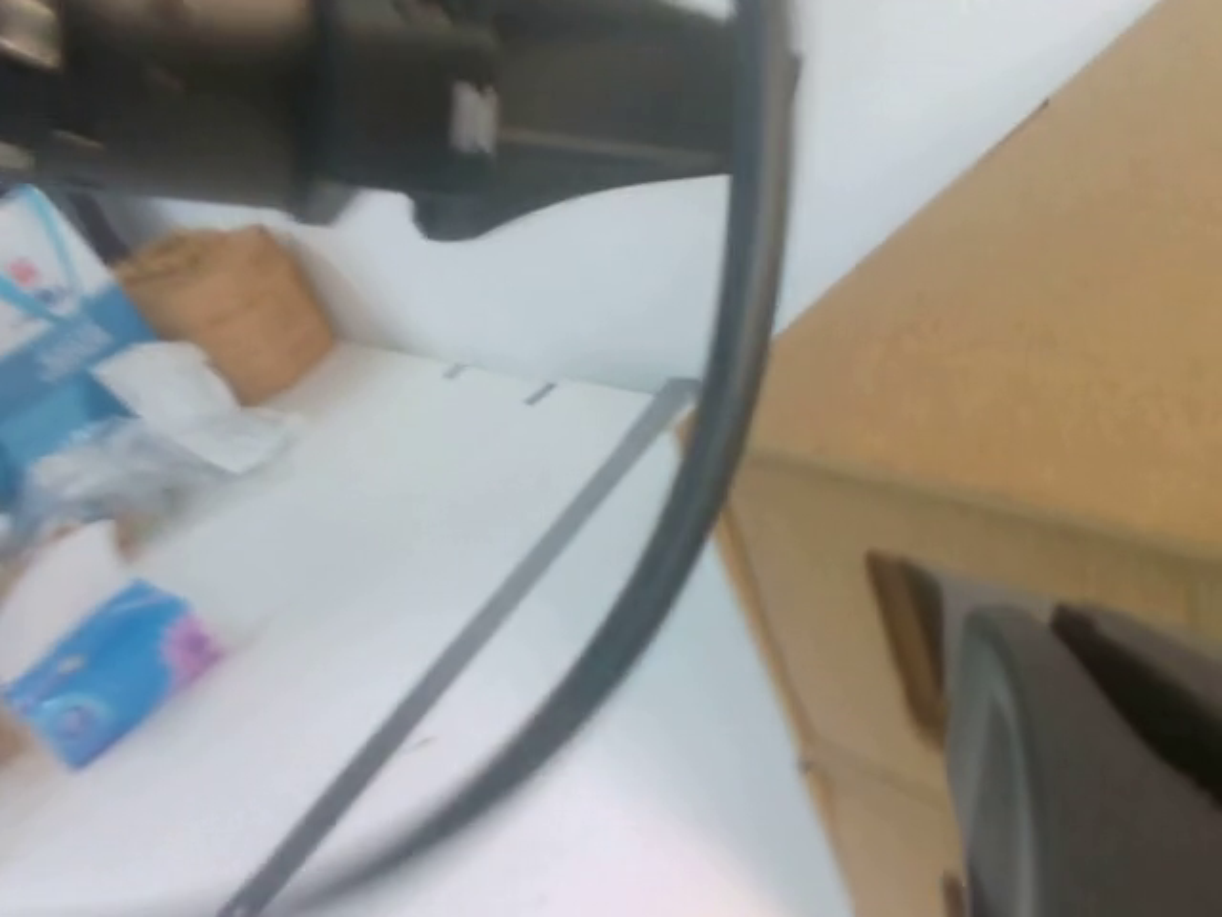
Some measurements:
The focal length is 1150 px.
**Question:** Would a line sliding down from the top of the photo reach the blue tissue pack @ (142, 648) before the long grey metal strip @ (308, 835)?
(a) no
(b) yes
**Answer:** b

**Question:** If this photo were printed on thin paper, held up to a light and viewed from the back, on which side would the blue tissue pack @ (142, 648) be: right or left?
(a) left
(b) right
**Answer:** b

